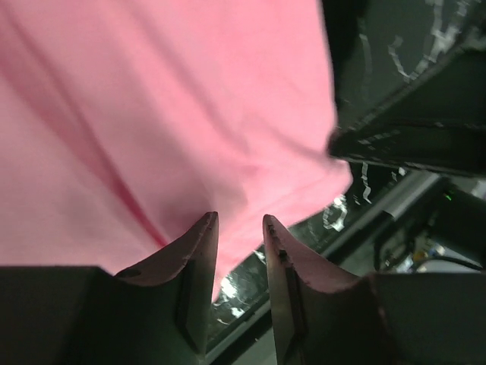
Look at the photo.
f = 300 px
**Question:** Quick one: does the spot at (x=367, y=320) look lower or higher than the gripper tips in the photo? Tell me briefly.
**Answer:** In the photo, the spot at (x=367, y=320) appears lower than the gripper tips.

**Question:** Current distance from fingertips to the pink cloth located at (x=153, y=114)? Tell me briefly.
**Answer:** Something like 66 mm.

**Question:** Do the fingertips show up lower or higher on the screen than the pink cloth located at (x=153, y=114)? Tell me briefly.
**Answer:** The fingertips are lower in the image.

